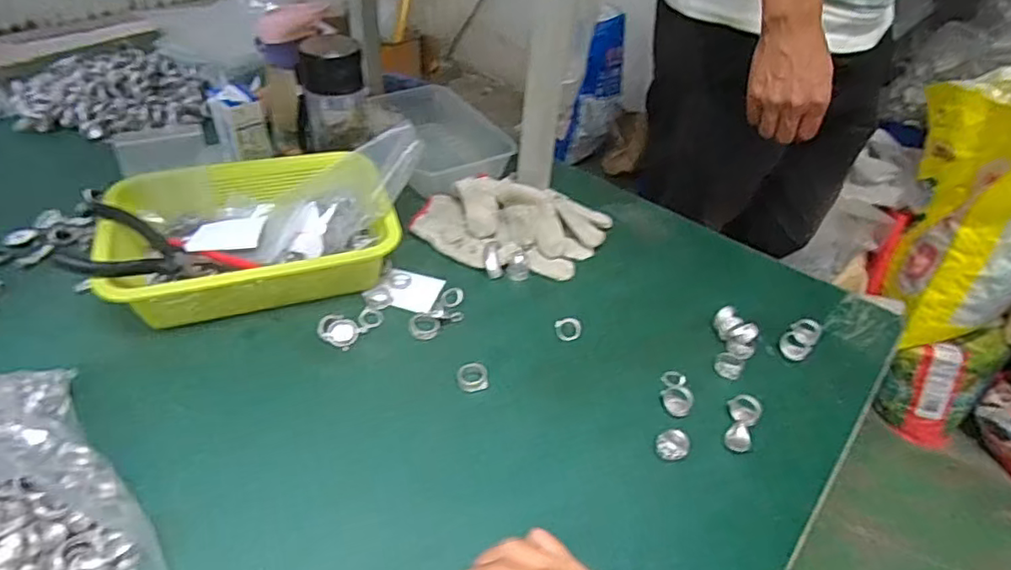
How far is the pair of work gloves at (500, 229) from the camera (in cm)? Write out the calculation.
Opposite edges: (423, 206), (595, 251)
Actual size ~ 20.8 cm
Size in pixels = sqrt((595 - 423)**2 + (251 - 206)**2) = 178 px
Focal length ~ 610 px
Distance = focal length * actual size / size in pixels = 610 * 20.8 / 178 = 71.3 cm
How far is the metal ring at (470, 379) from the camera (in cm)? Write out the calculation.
Opposite edges: (456, 378), (488, 378)
Actual size ~ 2.9 cm
Size in pixels = 488 - 456 = 32 px
Distance = focal length * actual size / size in pixels = 610 * 2.9 / 32 = 55.3 cm
